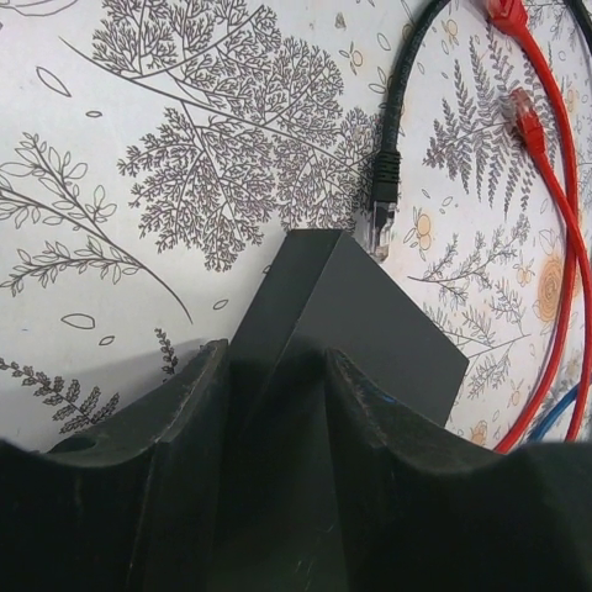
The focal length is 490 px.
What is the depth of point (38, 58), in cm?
11.4
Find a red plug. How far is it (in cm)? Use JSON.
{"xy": [528, 120], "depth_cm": 26.4}
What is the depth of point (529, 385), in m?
0.31
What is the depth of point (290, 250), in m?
0.16
